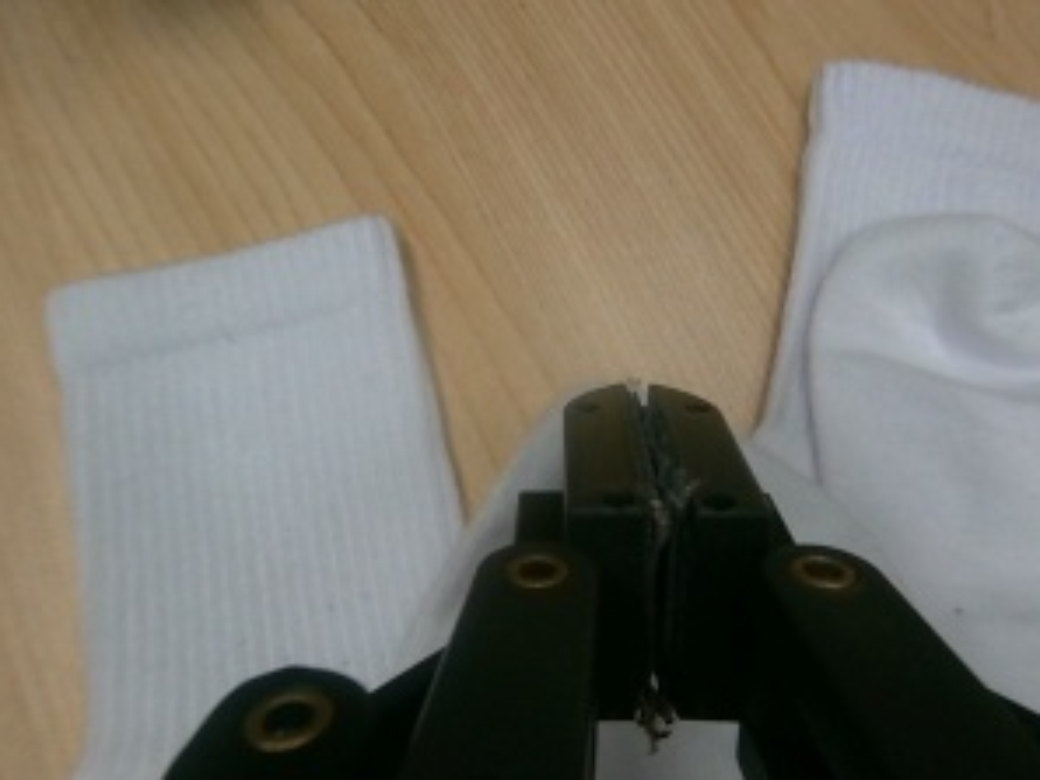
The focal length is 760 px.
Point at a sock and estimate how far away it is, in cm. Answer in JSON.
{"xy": [267, 515], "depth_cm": 14.4}
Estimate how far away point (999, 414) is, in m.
0.157
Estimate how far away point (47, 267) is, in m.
0.162
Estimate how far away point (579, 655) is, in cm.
6.1
